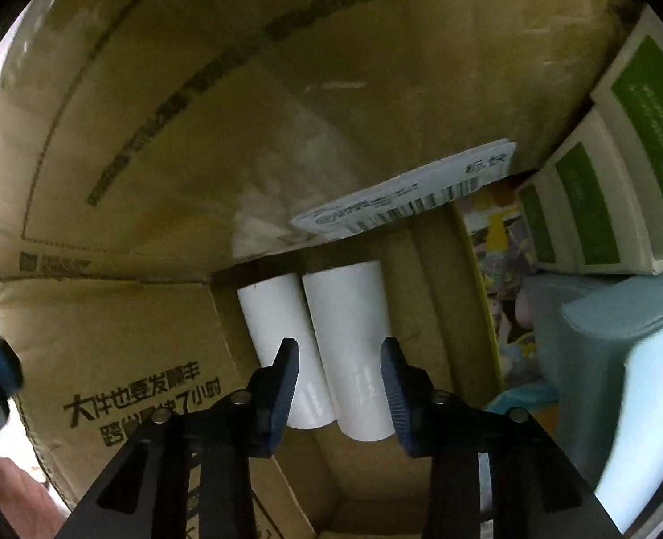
How far are the spot at pixel (354, 355) and the spot at pixel (250, 437) from each other?
[A] 5 centimeters
[B] 3 centimeters
[C] 12 centimeters
[D] 7 centimeters
D
Depth estimate for the spot at pixel (441, 232), please.
[A] 10 centimeters
[B] 15 centimeters
B
Estimate the camera's range to the spot at pixel (344, 348).
[A] 6 centimeters
[B] 14 centimeters
B
From the camera, how far is the spot at pixel (394, 246)?
[A] 5 centimeters
[B] 17 centimeters
[C] 3 centimeters
[D] 9 centimeters
B
